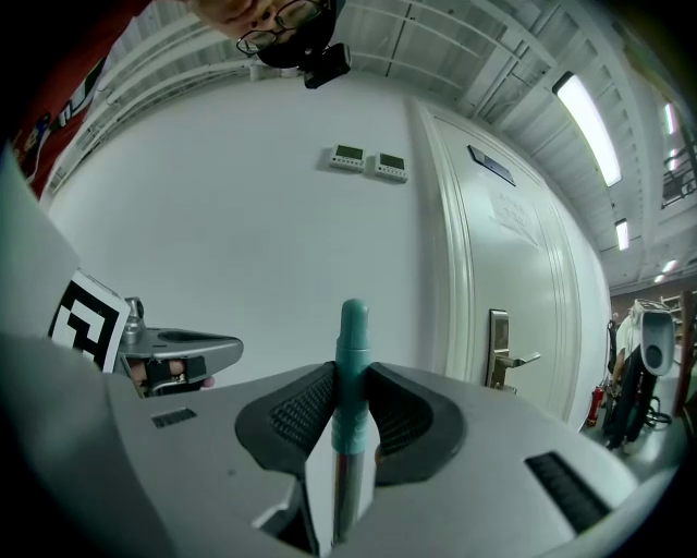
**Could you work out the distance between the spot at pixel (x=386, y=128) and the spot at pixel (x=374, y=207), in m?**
roughly 0.435 m

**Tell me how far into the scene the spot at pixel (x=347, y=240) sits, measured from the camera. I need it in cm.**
Around 32.8 cm.

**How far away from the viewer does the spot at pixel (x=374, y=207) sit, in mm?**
About 362 mm.

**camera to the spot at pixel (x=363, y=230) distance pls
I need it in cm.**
It's roughly 34.0 cm from the lens.

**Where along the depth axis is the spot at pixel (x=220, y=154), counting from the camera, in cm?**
It's roughly 33.5 cm from the lens.

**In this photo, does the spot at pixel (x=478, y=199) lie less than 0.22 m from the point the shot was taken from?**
no

